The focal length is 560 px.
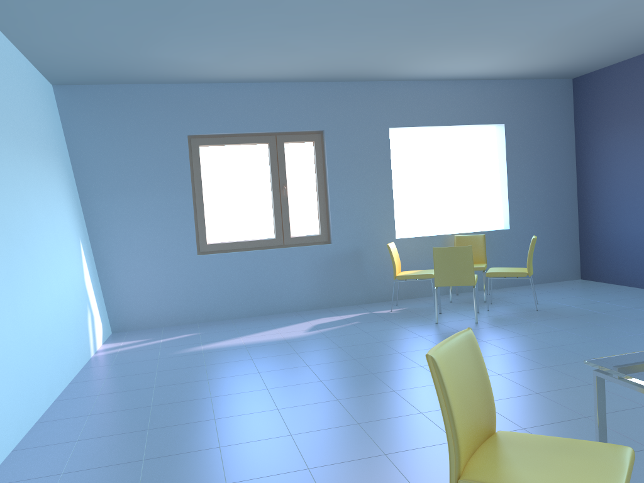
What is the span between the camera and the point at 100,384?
153 inches

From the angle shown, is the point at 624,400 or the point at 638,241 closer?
the point at 624,400

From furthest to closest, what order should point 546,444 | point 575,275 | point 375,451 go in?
point 575,275 → point 375,451 → point 546,444

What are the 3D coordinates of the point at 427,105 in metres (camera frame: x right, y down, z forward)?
(1.21, -1.56, 6.43)

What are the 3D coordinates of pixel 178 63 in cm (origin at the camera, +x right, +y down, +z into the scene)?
(-128, -160, 501)

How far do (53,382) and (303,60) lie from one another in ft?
11.2

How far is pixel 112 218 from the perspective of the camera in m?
5.64

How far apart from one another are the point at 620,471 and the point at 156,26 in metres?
3.87

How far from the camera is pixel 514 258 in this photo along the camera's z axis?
22.3 feet

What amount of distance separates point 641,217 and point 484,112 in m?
2.07

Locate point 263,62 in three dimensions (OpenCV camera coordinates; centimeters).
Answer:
(-54, -166, 516)

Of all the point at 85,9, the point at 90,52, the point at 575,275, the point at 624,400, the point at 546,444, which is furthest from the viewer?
the point at 575,275

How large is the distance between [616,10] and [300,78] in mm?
2961

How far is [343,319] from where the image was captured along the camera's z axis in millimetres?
5579

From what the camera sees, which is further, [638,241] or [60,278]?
[638,241]

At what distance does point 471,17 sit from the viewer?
4283 millimetres

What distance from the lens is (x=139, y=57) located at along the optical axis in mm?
4734

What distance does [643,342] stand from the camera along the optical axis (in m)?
4.00

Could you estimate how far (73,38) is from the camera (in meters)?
4.14

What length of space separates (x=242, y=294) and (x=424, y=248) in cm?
216

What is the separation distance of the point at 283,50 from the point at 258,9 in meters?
1.02

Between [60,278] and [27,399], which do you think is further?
[60,278]

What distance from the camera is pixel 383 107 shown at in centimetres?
631
